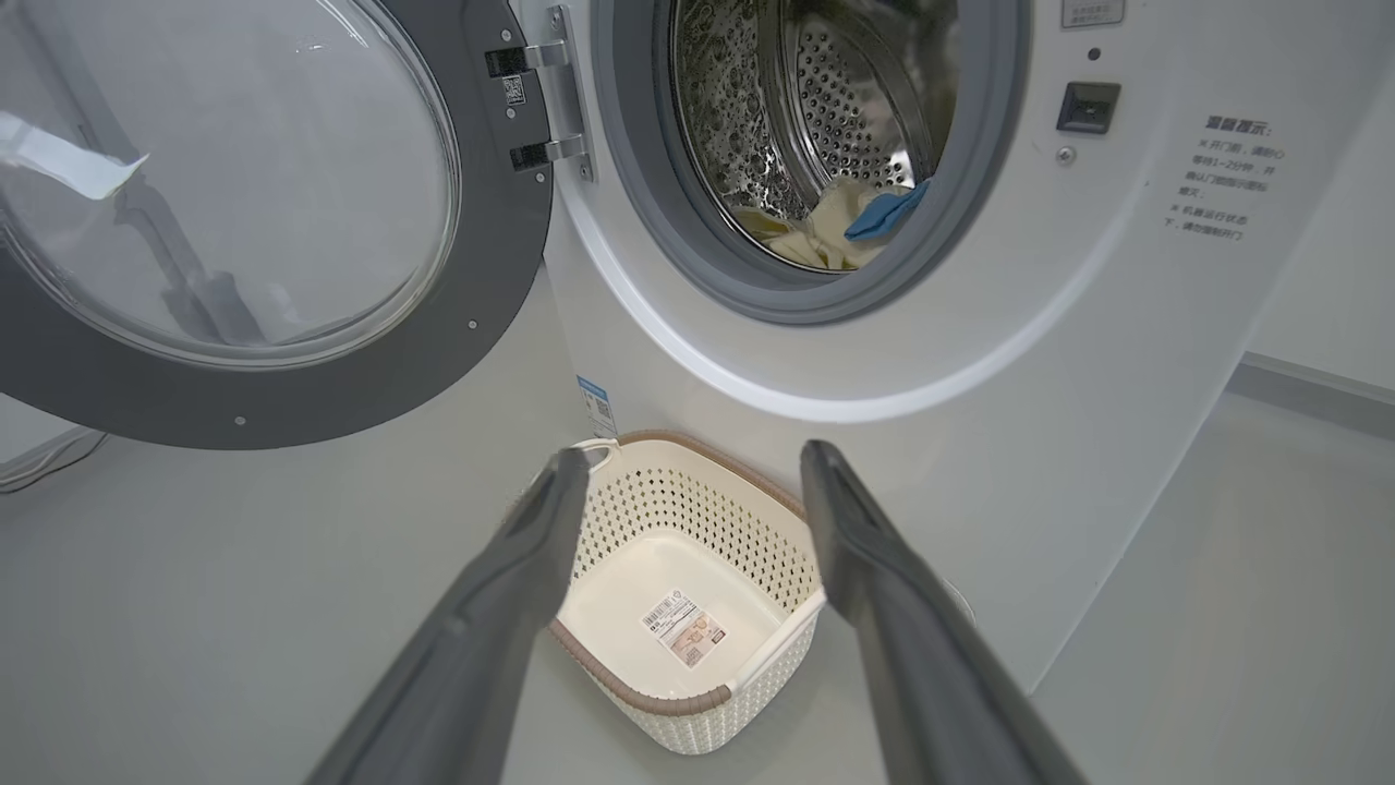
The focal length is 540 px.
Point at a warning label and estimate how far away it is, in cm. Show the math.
Position in the image: (680, 623)
Endpoints: (659, 603), (708, 651)
Size in the image = sqrt((708 - 659)^2 + (651 - 603)^2) = 69 px
True size ≈ 7.7 cm
Distance = focal length * true size / size in the image = 540 * 7.7 / 69 = 60.3 cm
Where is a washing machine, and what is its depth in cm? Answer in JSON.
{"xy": [302, 172], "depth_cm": 39.3}
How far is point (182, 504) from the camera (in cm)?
82.9
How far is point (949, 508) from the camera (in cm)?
40.8
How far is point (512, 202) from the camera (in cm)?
49.4
